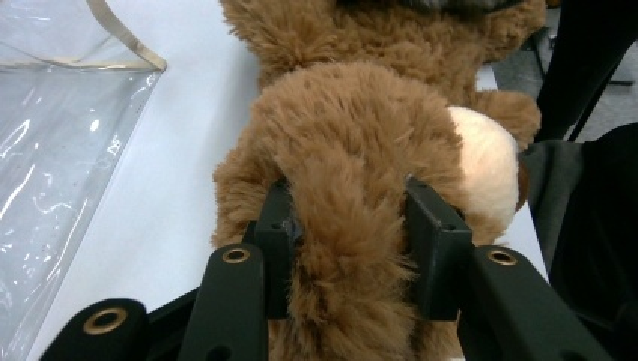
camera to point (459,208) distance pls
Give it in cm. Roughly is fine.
11cm
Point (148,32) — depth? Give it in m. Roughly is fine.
0.32m
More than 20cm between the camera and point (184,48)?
Yes
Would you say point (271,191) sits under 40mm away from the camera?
No
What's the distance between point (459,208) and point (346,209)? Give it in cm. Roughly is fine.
4cm
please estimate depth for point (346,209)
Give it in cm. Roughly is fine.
9cm
